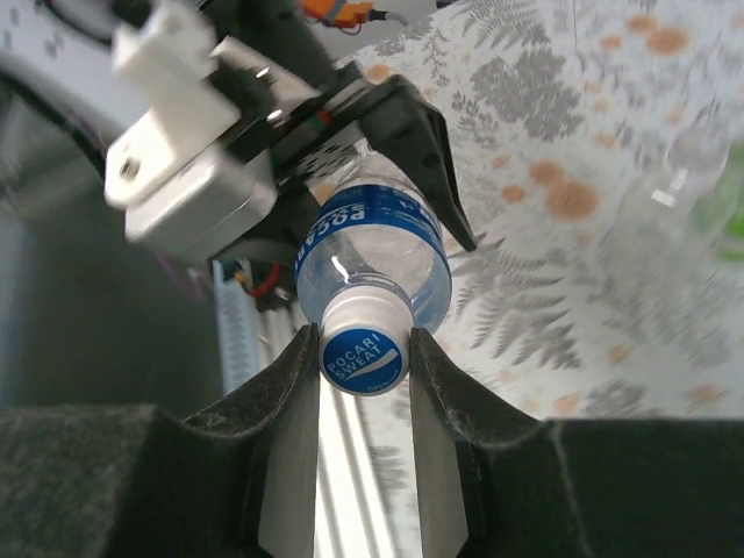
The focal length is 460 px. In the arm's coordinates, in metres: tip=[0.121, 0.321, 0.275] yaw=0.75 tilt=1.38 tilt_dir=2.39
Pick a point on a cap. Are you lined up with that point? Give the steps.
Cap: at (367, 320)
Spot straight below the gripper: (368, 335)
Gap right in the picture ≈ 0.005 m
Gap up in the picture ≈ -0.001 m
Picture right, in the arm's axes = (cos(yaw), sin(yaw)) = (cos(0.75), sin(0.75)) = (0.732, 0.682)
Picture up, in the arm's axes = (-sin(yaw), cos(yaw)) = (-0.682, 0.732)
Move = gap right * picture right + gap up * picture up = 0.005 * (0.732, 0.682) + (-0.001) * (-0.682, 0.732) = (0.004, 0.003) m
Goal = tip + move = (0.121, 0.321) + (0.004, 0.003) = (0.125, 0.324) m
Length of the move = sqrt(0.004^2 + 0.003^2) = 0.005 m
Lined up (within 0.02 m)? 0.005 < 0.02, so yes
